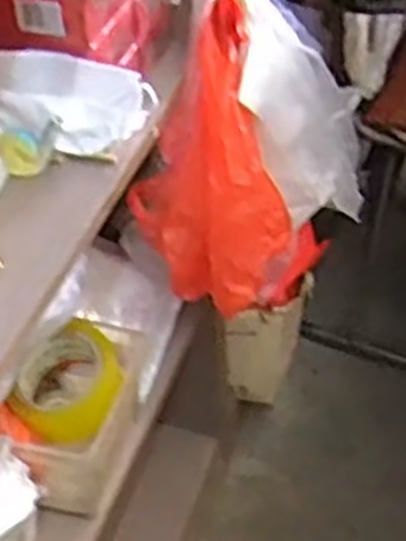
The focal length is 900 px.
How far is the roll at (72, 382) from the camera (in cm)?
83.2
